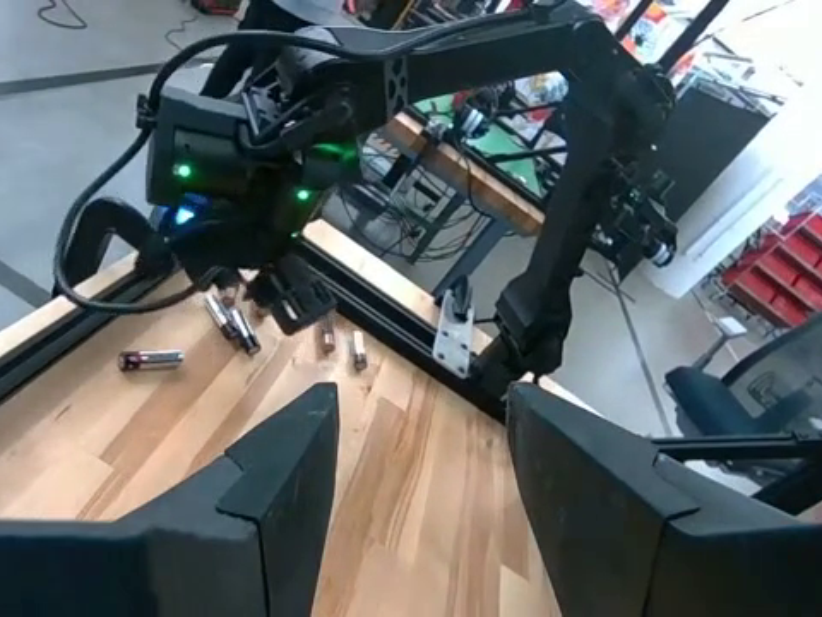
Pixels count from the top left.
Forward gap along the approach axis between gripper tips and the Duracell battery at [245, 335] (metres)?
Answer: 0.392 meters
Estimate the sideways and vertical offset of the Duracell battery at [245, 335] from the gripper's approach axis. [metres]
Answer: 0.139 meters to the left and 0.144 meters down
